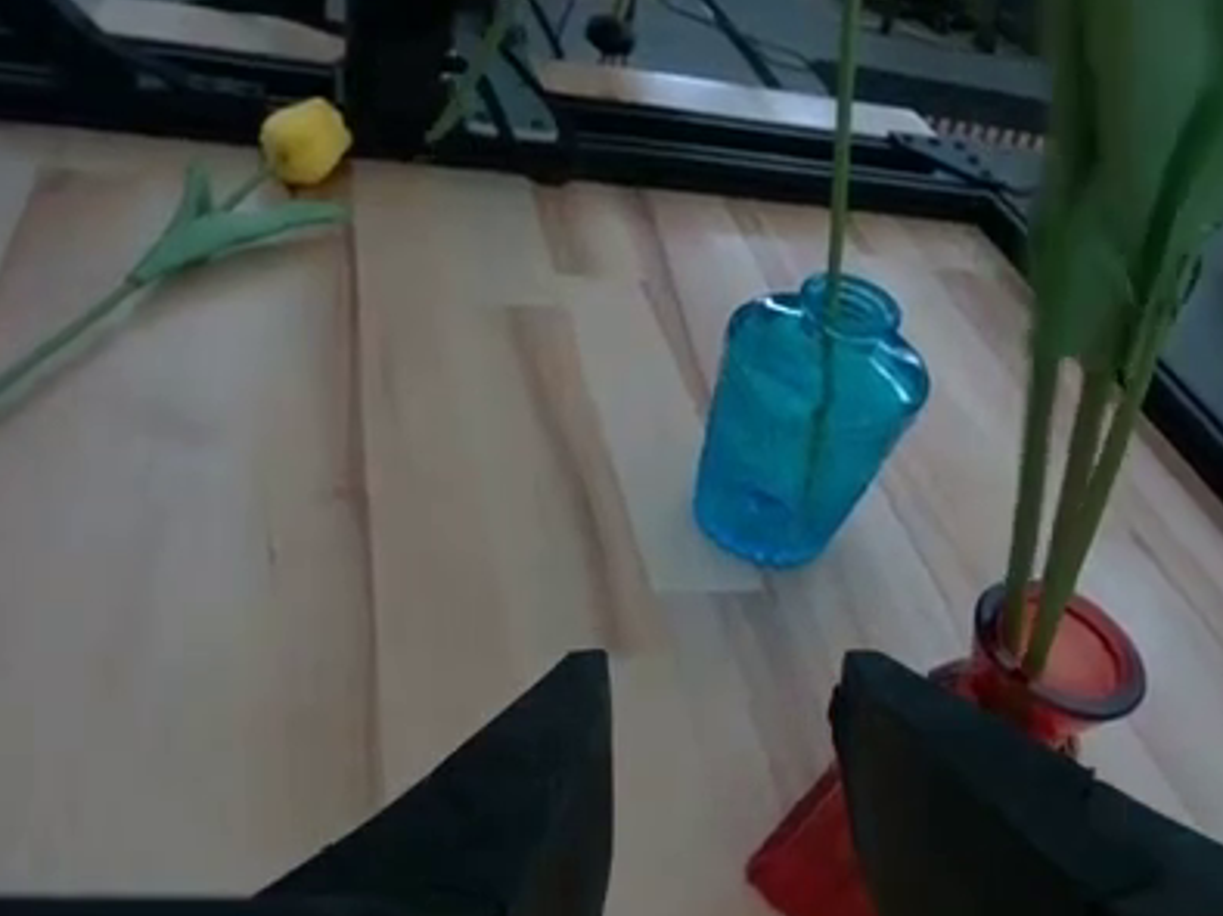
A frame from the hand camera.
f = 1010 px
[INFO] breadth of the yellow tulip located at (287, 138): 43 millimetres
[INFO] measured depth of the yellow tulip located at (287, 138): 468 millimetres
